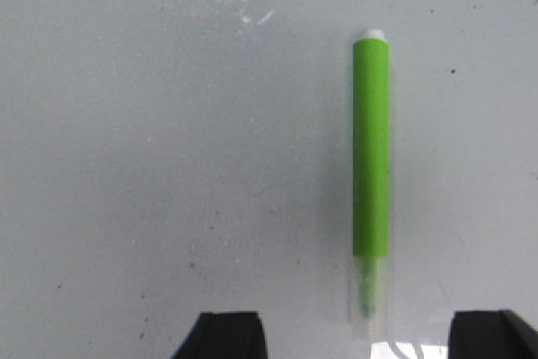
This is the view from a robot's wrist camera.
### I need the width of the green marker near column 371, row 166. Report lengths in mm. Reply in plain English.
17 millimeters, roughly.

### What would a ruler say the green marker near column 371, row 166 is, lengthwise? Report lengths in mm. Reply in plain English.
It measures roughly 131 millimeters.

### distance camera the green marker near column 371, row 166
Report lengths in mm. Reply in plain English.
About 242 millimeters.

